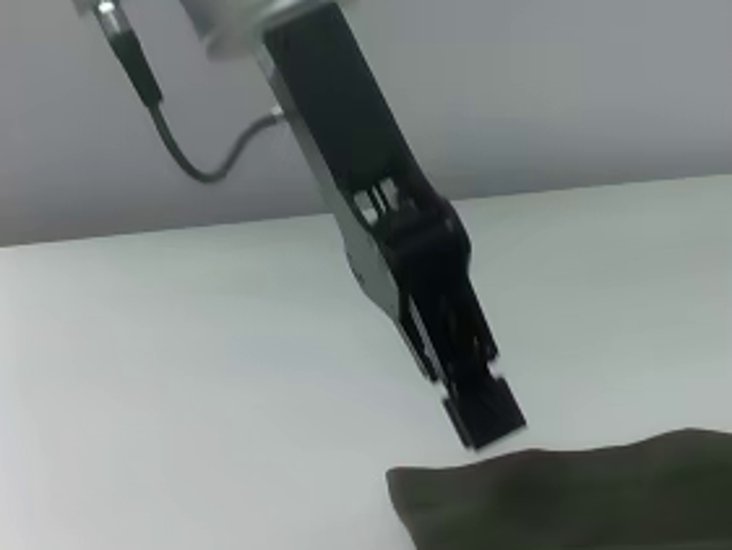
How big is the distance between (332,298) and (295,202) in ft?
0.45

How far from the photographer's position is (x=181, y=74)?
784mm

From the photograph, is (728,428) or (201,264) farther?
(201,264)

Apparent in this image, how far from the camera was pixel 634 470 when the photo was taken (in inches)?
20.86

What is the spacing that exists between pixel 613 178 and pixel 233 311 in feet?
0.83

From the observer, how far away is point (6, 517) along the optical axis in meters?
0.54

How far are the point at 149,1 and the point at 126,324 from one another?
0.18 metres

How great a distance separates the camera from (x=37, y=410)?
0.61 meters

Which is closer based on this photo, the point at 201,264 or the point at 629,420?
the point at 629,420

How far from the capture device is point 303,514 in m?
0.53

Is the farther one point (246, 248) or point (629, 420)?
point (246, 248)

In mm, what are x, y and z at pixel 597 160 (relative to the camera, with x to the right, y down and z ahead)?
(123, -61, 830)

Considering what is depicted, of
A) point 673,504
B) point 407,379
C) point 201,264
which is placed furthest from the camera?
point 201,264

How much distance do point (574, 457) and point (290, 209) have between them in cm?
31.3

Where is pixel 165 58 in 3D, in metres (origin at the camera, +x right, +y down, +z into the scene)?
(-0.099, -0.107, 0.780)

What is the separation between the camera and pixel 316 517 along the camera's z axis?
526 millimetres

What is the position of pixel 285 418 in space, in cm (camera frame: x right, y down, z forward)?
(-3.0, 5.3, 58.9)

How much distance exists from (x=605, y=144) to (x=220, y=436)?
331mm

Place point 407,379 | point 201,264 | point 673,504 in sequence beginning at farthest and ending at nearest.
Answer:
point 201,264, point 407,379, point 673,504

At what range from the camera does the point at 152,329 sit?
666mm

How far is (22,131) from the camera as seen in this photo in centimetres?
79.1

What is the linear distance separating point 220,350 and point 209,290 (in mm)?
62

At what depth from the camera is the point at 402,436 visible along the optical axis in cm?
57.2
